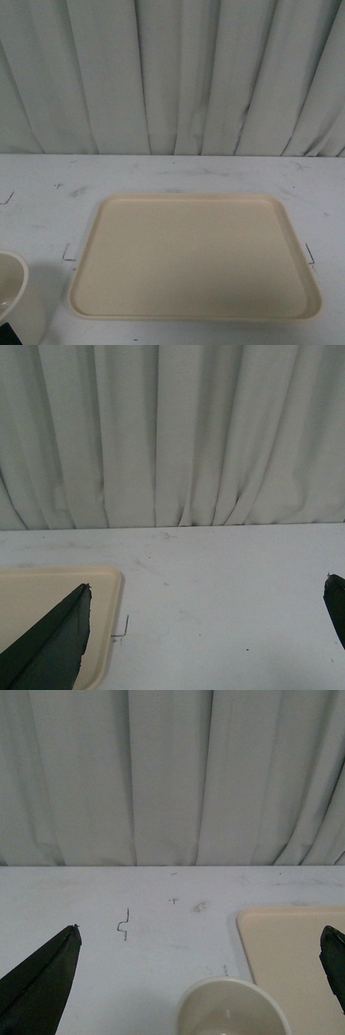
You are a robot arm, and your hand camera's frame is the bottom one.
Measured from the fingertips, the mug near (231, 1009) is 24.7 cm away.
